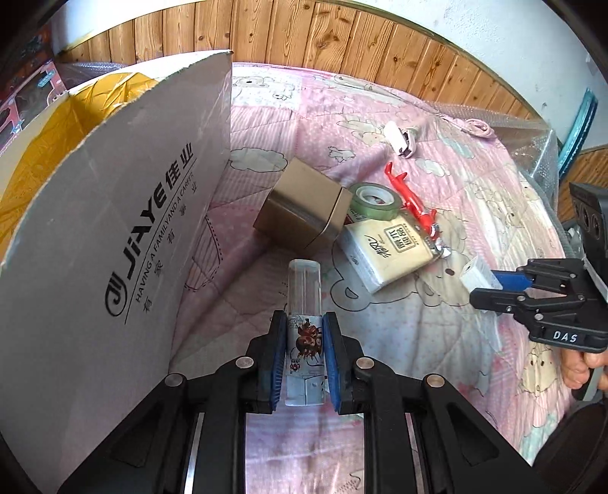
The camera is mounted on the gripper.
How far back from the lens is the surface at (x=241, y=377), in cm? Leave out the unit.
=> 7.2
please estimate depth for the surface at (x=231, y=164)
I need it in cm. Leave out the unit.
=> 22.6
Say the depth of the surface at (x=227, y=112). I need it in cm. Leave out the unit.
=> 17.6
Looking at this photo, what's the depth of the surface at (x=262, y=404), in cm? Leave out the unit.
=> 6.5
Next: depth of the surface at (x=406, y=95) minus depth of the surface at (x=154, y=179). I need it in cm. Leave out the unit.
=> 36.8
